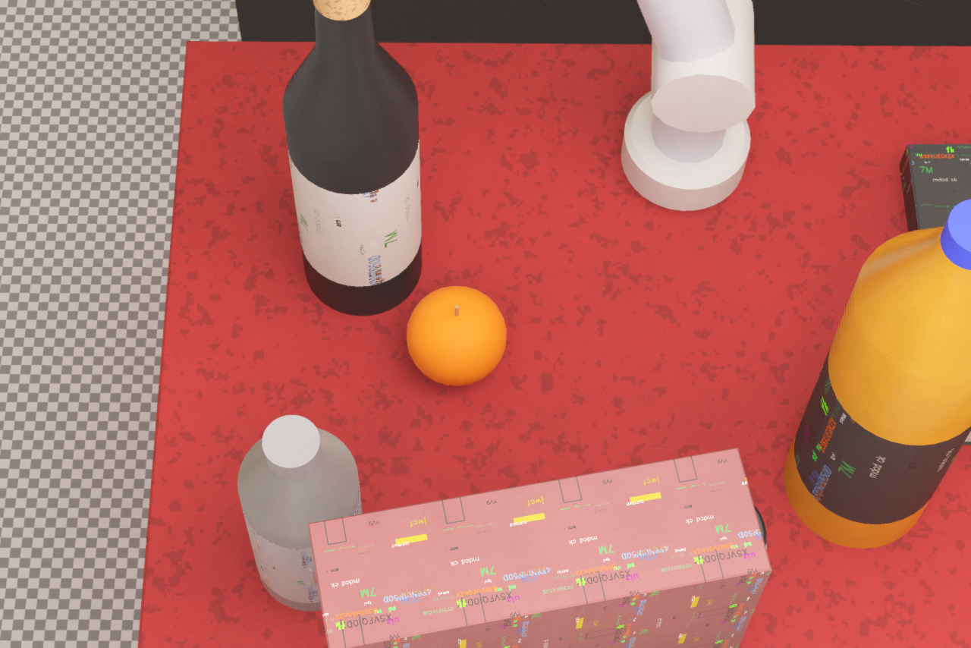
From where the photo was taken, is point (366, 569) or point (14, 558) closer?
point (366, 569)

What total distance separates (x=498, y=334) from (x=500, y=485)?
3.63 inches

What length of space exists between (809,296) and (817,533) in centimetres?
16.3

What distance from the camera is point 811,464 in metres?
1.11

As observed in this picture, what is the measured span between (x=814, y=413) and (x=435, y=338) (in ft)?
0.76

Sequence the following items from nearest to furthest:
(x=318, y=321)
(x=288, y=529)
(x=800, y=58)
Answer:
(x=288, y=529) < (x=318, y=321) < (x=800, y=58)

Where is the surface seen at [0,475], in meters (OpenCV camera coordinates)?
(-0.489, 0.153, 1.946)

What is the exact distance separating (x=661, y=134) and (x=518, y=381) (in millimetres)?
183

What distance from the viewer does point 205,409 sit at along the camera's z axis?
119.8cm

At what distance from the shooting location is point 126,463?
1.95m

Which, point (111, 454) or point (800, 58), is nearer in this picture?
point (800, 58)

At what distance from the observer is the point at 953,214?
2.983ft

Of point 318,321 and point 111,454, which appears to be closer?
point 318,321

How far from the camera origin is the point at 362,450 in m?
1.19

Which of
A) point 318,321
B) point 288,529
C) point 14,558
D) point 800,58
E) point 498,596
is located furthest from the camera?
point 14,558

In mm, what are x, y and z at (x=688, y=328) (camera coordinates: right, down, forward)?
(129, 3, 1229)

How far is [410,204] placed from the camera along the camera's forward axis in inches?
44.97

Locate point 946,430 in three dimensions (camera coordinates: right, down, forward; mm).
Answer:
(242, 56, 1012)

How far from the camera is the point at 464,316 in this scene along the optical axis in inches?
45.91

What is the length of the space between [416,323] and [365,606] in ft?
1.19

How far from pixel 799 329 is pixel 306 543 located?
37.0 cm

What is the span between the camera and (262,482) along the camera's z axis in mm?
1020

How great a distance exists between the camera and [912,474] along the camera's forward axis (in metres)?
1.06
